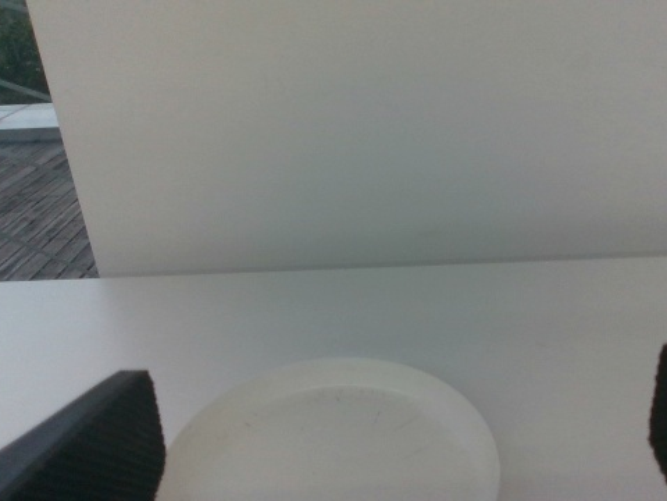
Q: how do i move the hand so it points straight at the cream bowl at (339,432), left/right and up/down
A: Correction is 3 centimeters to the left and 17 centimeters down.
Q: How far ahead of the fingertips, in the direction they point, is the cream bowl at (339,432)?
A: 22 centimeters along the approach axis.
